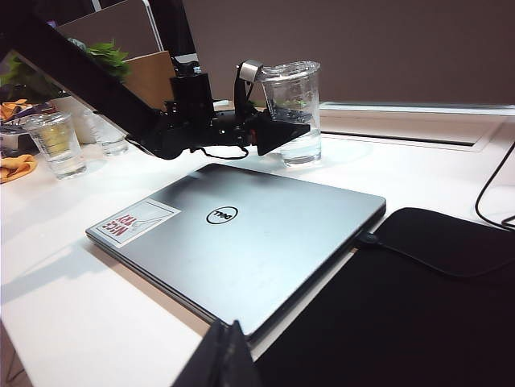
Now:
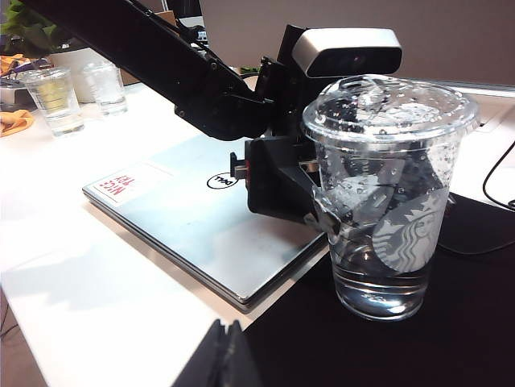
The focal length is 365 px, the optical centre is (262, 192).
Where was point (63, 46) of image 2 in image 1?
[64, 91]
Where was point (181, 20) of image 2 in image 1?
[177, 58]
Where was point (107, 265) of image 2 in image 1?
[112, 307]
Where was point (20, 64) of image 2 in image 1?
[23, 108]
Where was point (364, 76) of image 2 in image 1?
moved
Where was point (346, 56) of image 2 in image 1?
moved
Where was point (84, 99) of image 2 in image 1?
[85, 140]
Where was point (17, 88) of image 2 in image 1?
[20, 133]
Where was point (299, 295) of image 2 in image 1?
[301, 328]
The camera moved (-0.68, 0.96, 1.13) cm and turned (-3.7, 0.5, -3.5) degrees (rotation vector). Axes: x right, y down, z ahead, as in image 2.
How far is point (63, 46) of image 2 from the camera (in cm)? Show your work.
Same point in image 1: (64, 91)
Lens distortion: small
With the camera's turn undone = (64, 91) rotated by (3.7, -0.5, 3.5) degrees = (63, 52)
Parallax in y = 52 - 46 = 6 px, too small to triangulate
Depth ~ 92.0 cm
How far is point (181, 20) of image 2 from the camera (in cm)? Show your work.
Same point in image 1: (177, 58)
Lens distortion: small
With the camera's turn undone = (177, 58) rotated by (3.7, -0.5, 3.5) degrees = (181, 25)
Parallax in y = 25 - 20 = 5 px, too small to triangulate
Depth ~ 136.8 cm
